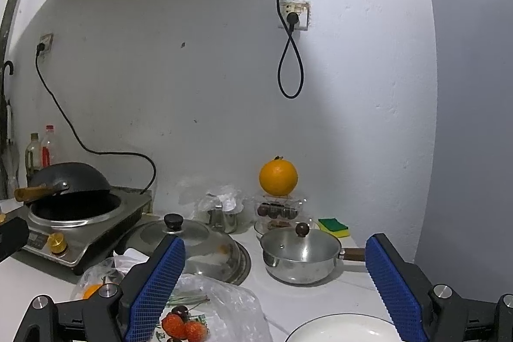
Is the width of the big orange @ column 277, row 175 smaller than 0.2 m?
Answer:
yes
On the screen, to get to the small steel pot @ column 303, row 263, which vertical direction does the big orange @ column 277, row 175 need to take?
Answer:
down
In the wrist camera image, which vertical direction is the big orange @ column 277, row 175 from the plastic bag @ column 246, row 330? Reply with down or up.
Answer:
up
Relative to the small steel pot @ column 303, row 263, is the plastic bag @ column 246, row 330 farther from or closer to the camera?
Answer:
closer
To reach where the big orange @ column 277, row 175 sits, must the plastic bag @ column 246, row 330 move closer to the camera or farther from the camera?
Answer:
farther
